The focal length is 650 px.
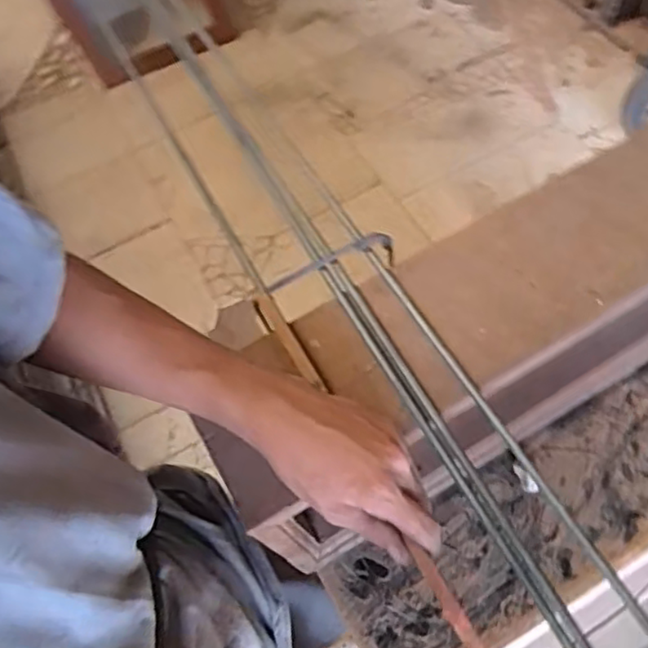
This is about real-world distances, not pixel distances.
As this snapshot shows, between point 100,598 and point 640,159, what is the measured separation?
0.523 meters

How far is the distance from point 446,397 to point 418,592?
0.189 meters

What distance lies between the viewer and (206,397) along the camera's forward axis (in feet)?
1.427

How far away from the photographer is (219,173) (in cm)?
240.3

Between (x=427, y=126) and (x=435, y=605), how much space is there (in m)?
2.014

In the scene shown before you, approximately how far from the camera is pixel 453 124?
88.15 inches

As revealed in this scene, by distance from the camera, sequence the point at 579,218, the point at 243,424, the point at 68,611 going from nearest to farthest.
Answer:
1. the point at 68,611
2. the point at 243,424
3. the point at 579,218

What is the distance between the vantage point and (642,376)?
1.900 ft

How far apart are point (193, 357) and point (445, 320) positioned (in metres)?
0.183

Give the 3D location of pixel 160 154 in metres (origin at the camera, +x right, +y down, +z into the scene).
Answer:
(-0.461, -0.494, 2.274)

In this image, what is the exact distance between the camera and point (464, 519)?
54.5 centimetres

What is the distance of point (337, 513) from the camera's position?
0.401 meters

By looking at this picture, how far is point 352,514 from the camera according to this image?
398 mm

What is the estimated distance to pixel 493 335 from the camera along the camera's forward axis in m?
0.476

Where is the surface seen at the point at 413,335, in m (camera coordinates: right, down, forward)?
(0.071, 0.010, 0.493)

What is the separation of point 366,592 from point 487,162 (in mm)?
1822

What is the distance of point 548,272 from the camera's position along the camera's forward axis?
0.497 metres

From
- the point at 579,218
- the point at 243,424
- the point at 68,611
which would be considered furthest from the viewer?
the point at 579,218

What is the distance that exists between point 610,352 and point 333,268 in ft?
0.881

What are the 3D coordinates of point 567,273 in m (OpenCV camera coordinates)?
(0.193, -0.040, 0.490)

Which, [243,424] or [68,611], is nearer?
[68,611]
